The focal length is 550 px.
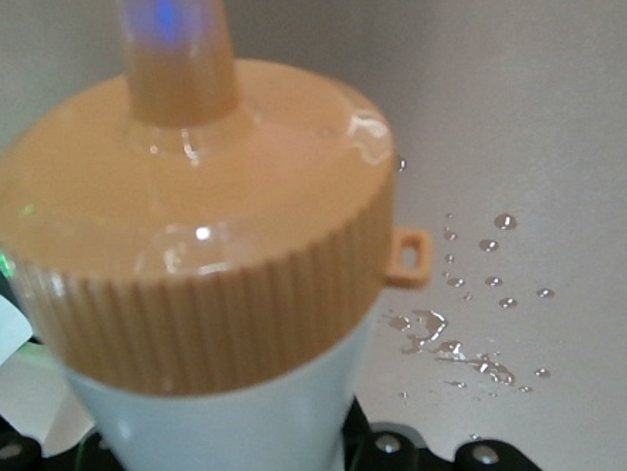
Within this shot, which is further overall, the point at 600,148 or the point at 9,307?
the point at 9,307

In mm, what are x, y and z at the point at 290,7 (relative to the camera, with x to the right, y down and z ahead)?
(-11, -110, 257)

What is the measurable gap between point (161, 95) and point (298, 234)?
0.037 metres

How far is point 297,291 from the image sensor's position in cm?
11.0

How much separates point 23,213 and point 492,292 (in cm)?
33.2

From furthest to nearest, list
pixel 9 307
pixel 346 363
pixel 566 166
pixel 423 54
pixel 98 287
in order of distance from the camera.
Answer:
pixel 9 307 > pixel 566 166 > pixel 423 54 > pixel 346 363 > pixel 98 287

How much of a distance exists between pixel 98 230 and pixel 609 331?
377mm

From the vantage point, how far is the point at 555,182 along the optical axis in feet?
0.972

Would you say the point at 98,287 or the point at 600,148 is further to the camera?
the point at 600,148

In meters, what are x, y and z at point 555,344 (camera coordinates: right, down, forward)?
(0.175, 0.078, 0.405)

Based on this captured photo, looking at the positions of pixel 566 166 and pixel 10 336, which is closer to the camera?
pixel 566 166

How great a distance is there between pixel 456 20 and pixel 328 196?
0.554ft

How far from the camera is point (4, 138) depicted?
388mm

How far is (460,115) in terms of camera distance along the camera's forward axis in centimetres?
27.9

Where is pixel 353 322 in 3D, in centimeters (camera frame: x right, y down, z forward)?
(0.9, 2.0, 12.9)

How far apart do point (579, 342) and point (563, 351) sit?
0.052 feet

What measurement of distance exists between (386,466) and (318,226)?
0.161ft

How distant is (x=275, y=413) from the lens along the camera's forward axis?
121 mm

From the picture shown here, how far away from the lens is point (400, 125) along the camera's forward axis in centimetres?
29.3

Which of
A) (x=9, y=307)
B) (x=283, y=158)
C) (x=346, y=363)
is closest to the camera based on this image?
(x=283, y=158)

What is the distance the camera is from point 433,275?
15.04 inches

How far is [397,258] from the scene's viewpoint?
255mm

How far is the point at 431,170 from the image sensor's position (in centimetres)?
31.2
